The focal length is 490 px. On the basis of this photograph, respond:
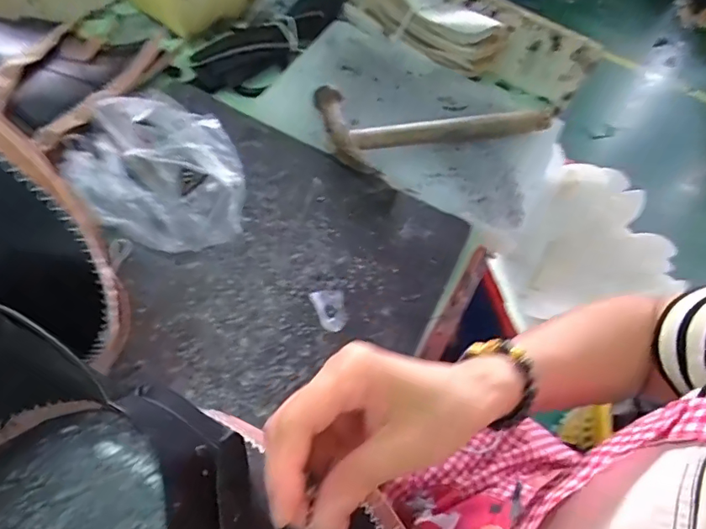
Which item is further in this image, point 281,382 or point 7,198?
point 281,382

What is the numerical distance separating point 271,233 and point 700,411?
318 millimetres

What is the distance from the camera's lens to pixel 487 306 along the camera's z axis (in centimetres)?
71.5

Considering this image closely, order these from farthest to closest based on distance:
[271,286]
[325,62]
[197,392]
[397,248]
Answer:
[325,62], [397,248], [271,286], [197,392]

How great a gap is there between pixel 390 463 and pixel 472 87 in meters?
0.472

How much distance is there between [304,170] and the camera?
461 mm

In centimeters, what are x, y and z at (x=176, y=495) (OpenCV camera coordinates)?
(-7.8, 10.3, 21.7)

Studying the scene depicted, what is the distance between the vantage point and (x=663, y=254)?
78.8 centimetres

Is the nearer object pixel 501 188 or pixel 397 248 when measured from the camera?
pixel 397 248

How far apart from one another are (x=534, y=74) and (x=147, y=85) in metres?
0.452

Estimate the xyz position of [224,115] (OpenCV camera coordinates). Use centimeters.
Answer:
(-12.5, -14.5, 47.6)

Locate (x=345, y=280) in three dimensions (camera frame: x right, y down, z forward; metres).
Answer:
(-0.006, 0.014, 0.407)

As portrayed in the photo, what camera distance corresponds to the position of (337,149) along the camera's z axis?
462 mm

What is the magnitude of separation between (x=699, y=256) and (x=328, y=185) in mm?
1491

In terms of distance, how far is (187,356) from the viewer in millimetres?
356

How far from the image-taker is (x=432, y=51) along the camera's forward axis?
57.6 cm

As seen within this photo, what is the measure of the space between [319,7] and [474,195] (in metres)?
0.290

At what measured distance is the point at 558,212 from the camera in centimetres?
80.9

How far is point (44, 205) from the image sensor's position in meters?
0.251

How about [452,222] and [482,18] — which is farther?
[482,18]

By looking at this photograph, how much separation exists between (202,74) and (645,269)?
2.341ft

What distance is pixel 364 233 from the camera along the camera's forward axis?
43.5 centimetres

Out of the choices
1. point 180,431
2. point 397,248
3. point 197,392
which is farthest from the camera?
point 397,248
